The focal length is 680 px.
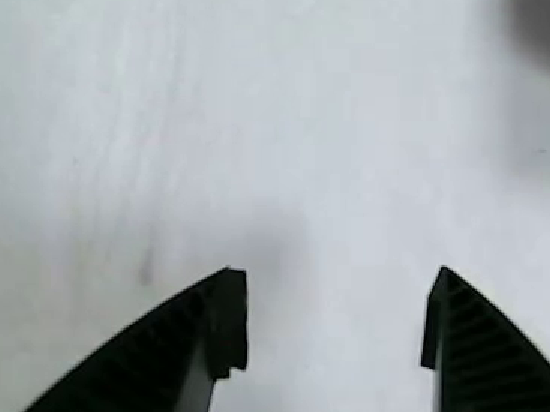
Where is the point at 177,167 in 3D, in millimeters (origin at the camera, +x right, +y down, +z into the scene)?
(-27, -11, 186)

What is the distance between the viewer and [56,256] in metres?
0.182

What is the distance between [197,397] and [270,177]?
0.278 feet

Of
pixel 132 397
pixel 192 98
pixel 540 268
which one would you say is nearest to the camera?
pixel 132 397

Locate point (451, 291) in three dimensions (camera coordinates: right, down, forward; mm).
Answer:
(33, 16, 127)

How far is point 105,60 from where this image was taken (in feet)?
0.649

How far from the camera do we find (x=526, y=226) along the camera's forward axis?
0.172m

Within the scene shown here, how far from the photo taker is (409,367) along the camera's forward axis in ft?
0.541

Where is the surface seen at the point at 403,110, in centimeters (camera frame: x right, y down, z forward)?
(3.5, -2.6, 18.4)

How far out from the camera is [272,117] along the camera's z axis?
0.615ft

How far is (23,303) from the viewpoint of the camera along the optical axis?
0.179 meters

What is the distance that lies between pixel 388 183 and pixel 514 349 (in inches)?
2.99

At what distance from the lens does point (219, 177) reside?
0.184 metres

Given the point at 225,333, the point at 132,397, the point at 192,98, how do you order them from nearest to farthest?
the point at 132,397 < the point at 225,333 < the point at 192,98

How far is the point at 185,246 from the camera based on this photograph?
0.587 feet

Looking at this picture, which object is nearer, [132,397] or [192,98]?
[132,397]

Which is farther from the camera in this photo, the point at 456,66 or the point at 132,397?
the point at 456,66

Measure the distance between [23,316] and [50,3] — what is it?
94 mm

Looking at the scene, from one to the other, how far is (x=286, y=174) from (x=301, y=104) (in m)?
0.021

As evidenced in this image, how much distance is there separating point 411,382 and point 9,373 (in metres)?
0.101

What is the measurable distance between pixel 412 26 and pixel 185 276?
95 millimetres

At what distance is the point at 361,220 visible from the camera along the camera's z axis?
17.6 centimetres
